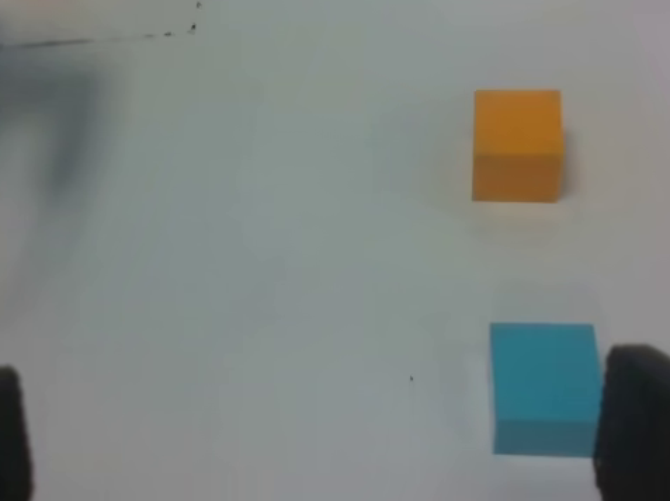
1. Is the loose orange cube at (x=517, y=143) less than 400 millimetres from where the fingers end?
yes
